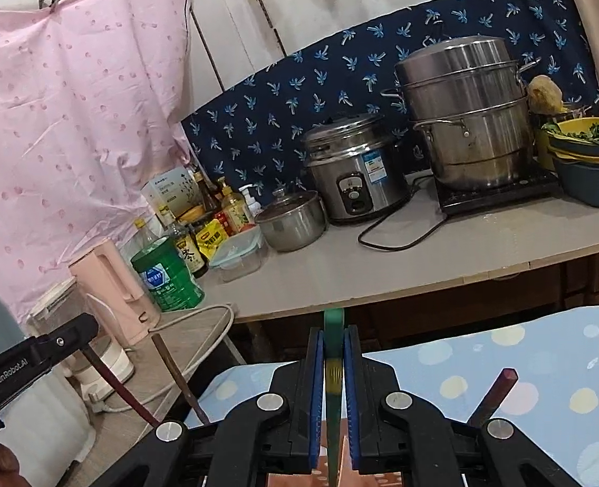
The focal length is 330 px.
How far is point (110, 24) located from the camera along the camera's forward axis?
79.7 cm

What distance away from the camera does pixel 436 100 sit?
1.874 feet

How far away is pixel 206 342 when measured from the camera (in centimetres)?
56.9

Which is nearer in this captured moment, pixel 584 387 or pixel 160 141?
pixel 584 387

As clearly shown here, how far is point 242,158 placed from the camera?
1197 mm

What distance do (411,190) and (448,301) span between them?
40.5cm

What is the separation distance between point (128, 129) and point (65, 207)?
37.5 centimetres

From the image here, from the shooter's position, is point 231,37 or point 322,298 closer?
point 322,298

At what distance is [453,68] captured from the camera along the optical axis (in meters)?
0.515

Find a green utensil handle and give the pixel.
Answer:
(334, 378)

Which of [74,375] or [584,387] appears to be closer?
[584,387]

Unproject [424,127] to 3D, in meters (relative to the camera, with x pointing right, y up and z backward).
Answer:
(0.259, 0.250, -0.627)

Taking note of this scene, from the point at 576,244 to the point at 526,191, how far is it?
203 mm

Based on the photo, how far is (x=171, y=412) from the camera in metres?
0.473

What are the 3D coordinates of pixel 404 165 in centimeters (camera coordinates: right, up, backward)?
(34.0, 26.1, -101.9)

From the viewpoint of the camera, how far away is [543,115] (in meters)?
0.586

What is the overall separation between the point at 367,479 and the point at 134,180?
108.6 cm

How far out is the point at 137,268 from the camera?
2.407ft
